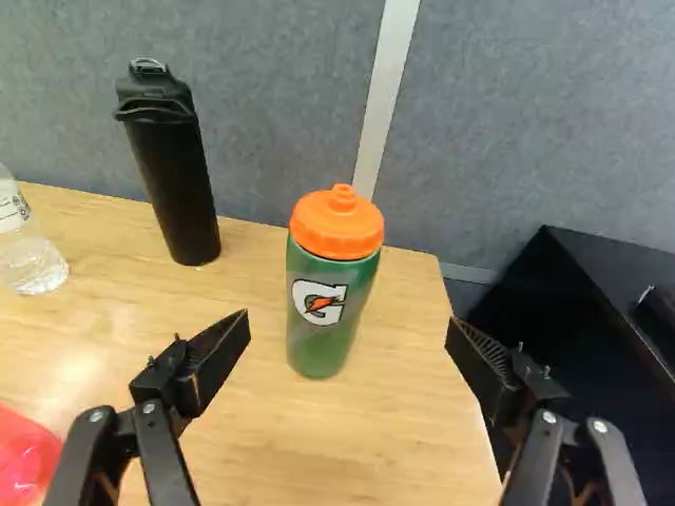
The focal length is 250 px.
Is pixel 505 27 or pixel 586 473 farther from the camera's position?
pixel 505 27

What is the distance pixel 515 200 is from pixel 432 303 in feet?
0.809

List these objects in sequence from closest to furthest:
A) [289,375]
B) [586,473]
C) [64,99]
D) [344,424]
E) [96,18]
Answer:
[586,473] < [344,424] < [289,375] < [96,18] < [64,99]

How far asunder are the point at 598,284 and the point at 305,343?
1.337 feet

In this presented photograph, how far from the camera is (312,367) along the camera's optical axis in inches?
10.56

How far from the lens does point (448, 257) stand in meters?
0.552

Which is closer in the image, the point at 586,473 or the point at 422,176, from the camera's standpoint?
the point at 586,473

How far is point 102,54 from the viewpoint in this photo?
350 mm

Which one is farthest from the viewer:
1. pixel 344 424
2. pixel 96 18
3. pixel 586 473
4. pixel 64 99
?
pixel 64 99

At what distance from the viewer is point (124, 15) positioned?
31.9 centimetres

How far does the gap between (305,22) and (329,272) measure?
13.57 inches

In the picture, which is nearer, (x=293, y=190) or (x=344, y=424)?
(x=344, y=424)

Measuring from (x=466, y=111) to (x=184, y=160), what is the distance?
386mm

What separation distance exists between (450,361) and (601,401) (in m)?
0.187

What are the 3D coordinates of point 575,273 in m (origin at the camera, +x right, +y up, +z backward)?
(0.347, -0.015, -0.380)

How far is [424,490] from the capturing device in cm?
23.0

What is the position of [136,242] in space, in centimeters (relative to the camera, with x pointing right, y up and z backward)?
(-33.8, 3.3, -40.0)

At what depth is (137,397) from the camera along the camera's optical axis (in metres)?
0.100

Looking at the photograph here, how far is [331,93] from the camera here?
0.362 m

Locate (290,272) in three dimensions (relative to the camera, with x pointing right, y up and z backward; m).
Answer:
(-0.044, -0.007, -0.194)

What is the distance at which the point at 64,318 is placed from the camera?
0.290 meters

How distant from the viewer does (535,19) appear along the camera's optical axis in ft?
0.971

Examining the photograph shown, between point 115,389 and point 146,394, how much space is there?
0.224 m
